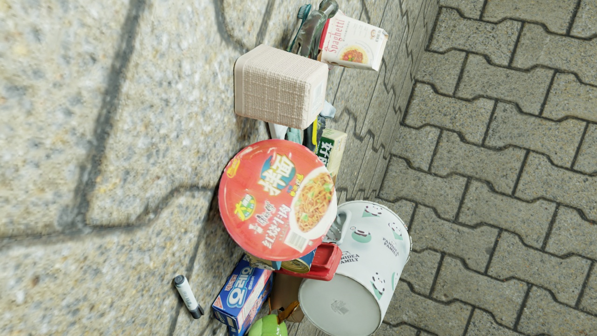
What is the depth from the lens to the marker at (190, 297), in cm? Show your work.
Opposite edges: (177, 275), (199, 317)
Physical span parallel to the image plane: about 7.3 cm
Span in pixels = sqrt((199 - 177)^2 + (317 - 275)^2) = 47 px
Focal length: about 430 px
Distance from the camera = focal length * physical span / span in pixels = 430 * 7.3 / 47 = 66.8 cm
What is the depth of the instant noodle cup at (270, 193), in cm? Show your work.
Opposite edges: (277, 139), (277, 261)
Physical span parallel to the image plane: about 19.8 cm
Span in pixels = 261 - 139 = 122 px
Distance from the camera = focal length * physical span / span in pixels = 430 * 19.8 / 122 = 69.8 cm
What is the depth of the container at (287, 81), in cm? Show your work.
Opposite edges: (234, 75), (325, 97)
Physical span parallel to the image plane: about 13.6 cm
Span in pixels = sqrt((325 - 234)^2 + (97 - 75)^2) = 94 px
Distance from the camera = focal length * physical span / span in pixels = 430 * 13.6 / 94 = 62.2 cm
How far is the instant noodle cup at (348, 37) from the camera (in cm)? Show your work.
Opposite edges: (321, 33), (384, 51)
Physical span parallel to the image plane: about 13.0 cm
Span in pixels = sqrt((384 - 321)^2 + (51 - 33)^2) = 66 px
Distance from the camera = focal length * physical span / span in pixels = 430 * 13.0 / 66 = 84.7 cm
